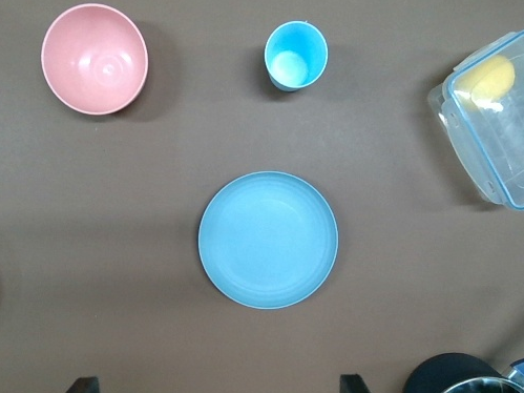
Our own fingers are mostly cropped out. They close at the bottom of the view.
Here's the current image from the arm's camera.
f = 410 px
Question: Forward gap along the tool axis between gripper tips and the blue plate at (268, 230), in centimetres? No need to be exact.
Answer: 44

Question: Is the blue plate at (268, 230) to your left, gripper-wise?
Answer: no

